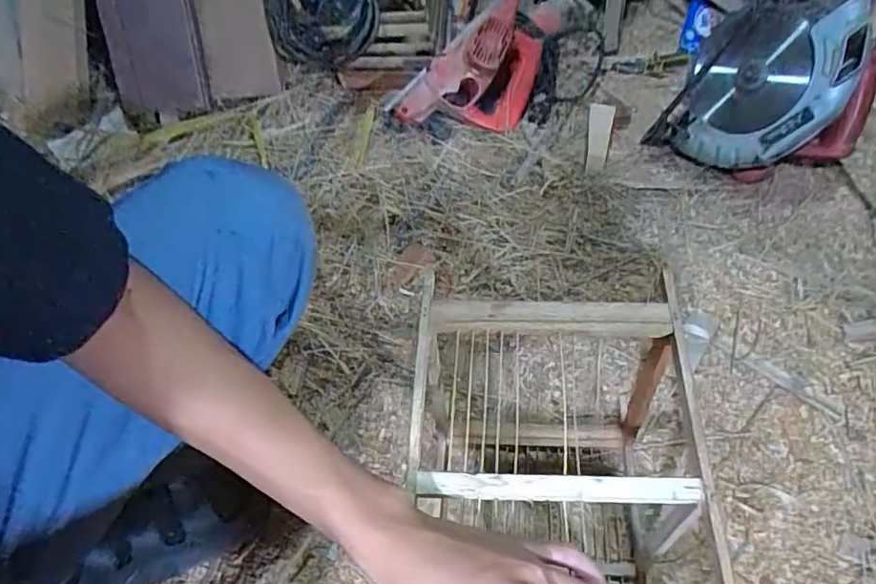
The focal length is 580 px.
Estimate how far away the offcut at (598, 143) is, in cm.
91.9
